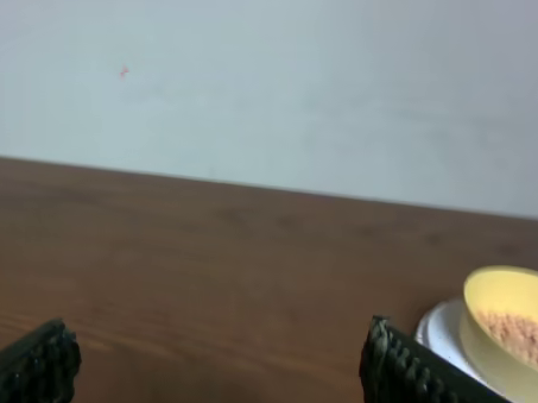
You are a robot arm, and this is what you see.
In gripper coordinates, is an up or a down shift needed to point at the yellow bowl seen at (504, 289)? Down
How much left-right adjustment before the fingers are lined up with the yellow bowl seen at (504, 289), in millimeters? Right: 245 mm
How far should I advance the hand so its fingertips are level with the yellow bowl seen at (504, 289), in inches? 7.8 in
